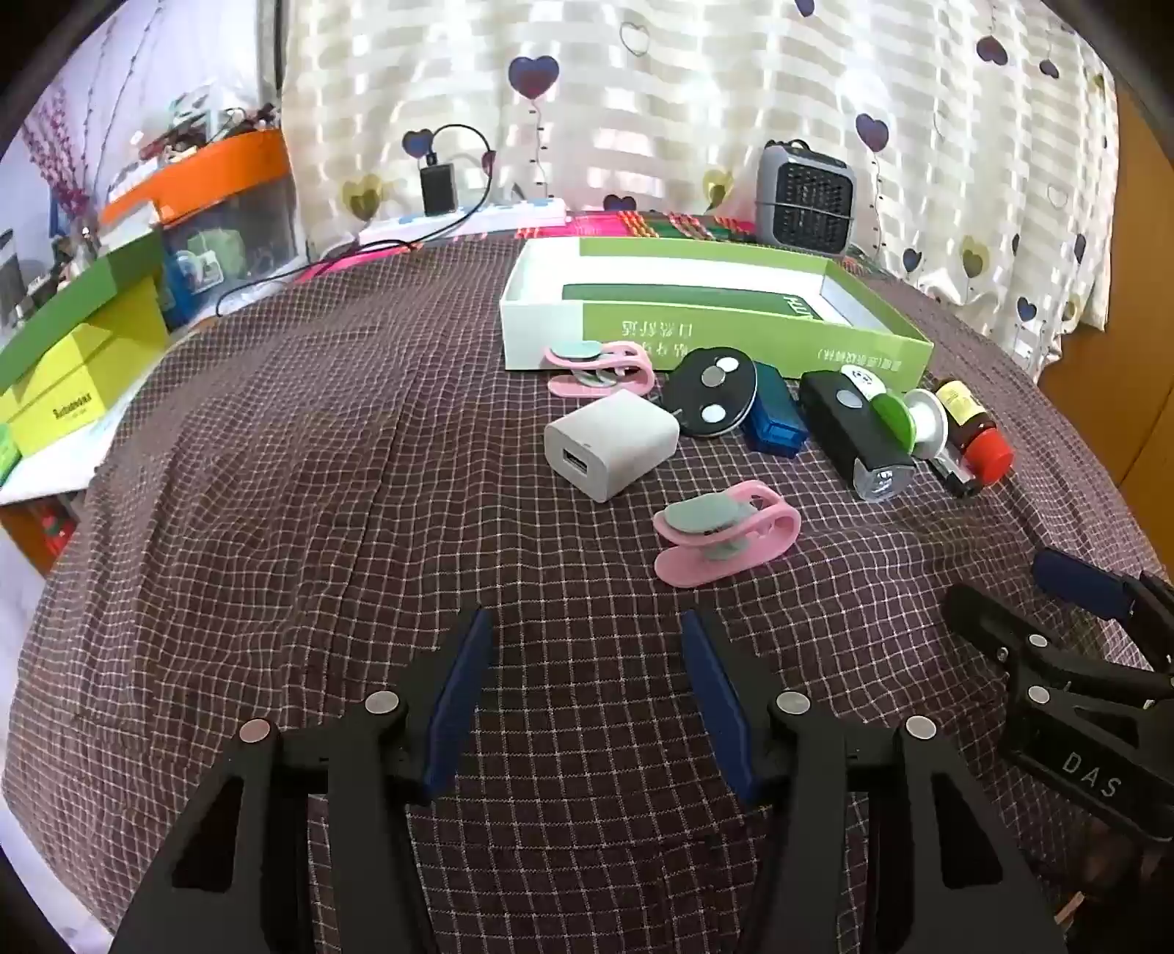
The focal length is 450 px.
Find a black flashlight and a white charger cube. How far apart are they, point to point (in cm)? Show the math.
Black flashlight: at (855, 434), depth: about 15.6 cm
White charger cube: at (610, 445), depth: about 15.0 cm
Offset across the image: about 10.0 cm
Depth offset = 15.6 - 15.0 = 0.6 cm
Distance = sqrt(offset across the image^2 + depth offset^2) = sqrt(10.0^2 + 0.6^2) = 10.0 cm
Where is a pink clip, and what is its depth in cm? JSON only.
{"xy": [723, 533], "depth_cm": 12.1}
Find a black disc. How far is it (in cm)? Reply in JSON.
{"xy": [712, 390], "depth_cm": 18.0}
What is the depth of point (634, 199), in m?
0.52
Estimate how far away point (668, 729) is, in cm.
10.2
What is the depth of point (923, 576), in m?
0.13
